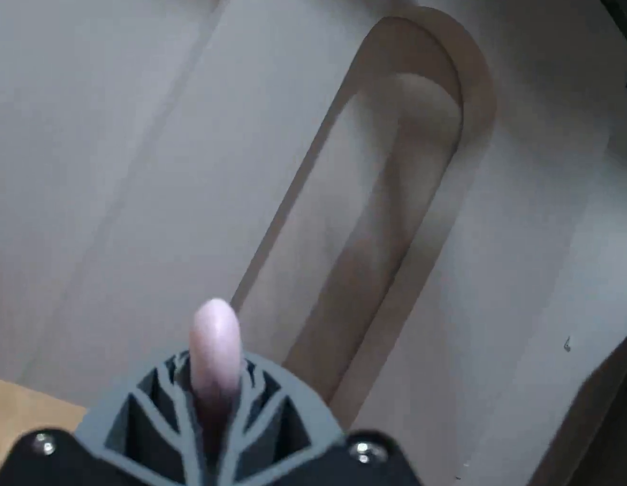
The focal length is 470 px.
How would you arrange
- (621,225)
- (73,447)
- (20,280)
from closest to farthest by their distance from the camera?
(73,447)
(20,280)
(621,225)

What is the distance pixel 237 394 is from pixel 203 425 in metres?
0.010

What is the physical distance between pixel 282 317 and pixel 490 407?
144.2 centimetres

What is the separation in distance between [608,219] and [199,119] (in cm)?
295.6

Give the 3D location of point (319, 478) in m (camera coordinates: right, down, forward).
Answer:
(0.002, 0.038, 0.074)

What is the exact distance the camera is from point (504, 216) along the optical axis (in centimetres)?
247.8

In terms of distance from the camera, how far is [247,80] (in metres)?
1.657

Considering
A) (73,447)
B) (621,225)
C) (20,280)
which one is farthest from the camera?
(621,225)

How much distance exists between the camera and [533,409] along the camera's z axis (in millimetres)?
3279

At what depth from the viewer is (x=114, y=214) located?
156.0 cm

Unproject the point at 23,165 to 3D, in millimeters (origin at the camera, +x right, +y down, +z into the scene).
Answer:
(-1013, -274, 1460)

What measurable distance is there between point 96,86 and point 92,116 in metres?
0.110

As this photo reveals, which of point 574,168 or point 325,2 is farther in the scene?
point 574,168

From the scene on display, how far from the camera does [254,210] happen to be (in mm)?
1792

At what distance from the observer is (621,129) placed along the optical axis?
315.7cm

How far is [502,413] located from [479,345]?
813 millimetres

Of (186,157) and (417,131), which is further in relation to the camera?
(417,131)

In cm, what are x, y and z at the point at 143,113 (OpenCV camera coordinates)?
(-61.5, -48.4, 162.4)

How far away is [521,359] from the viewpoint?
10.045 feet

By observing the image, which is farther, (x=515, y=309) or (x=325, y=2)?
(x=515, y=309)

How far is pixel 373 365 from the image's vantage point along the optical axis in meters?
2.340

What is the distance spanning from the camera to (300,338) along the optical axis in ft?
7.428

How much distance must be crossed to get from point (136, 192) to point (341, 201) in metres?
1.012
